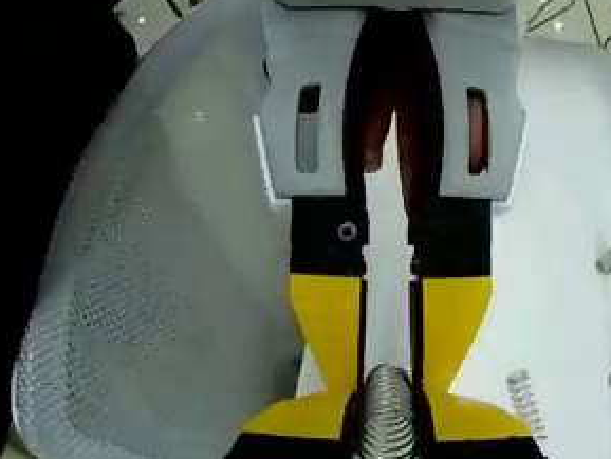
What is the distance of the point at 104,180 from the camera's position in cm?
24.6

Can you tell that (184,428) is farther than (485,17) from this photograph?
Yes

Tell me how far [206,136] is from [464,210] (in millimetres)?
265

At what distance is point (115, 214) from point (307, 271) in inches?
6.72

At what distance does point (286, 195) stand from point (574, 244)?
0.976 ft

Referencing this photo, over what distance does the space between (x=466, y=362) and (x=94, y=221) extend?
25.3 centimetres

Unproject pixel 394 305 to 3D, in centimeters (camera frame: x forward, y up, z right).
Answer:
(32.1, -5.6, 6.4)

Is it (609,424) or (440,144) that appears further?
(609,424)

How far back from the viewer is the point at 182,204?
0.318m

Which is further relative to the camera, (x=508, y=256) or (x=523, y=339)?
(x=508, y=256)

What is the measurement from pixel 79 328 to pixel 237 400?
13.6cm

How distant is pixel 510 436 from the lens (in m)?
0.079

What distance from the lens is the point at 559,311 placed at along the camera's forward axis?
0.291 meters

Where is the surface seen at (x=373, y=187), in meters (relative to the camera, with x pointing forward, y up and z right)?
(0.390, 0.037, 0.059)

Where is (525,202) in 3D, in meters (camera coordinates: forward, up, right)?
(0.353, 0.022, 0.189)

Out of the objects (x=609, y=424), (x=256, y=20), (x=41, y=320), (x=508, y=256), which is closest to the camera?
(x=41, y=320)

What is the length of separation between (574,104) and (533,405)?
0.337 meters

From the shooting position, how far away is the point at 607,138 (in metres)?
0.380

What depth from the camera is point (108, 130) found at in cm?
25.1

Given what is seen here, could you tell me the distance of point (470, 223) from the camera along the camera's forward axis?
0.119 meters

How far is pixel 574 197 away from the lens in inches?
13.66

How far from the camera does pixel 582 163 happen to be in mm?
367

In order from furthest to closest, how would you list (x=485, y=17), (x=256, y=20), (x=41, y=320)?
1. (x=256, y=20)
2. (x=41, y=320)
3. (x=485, y=17)
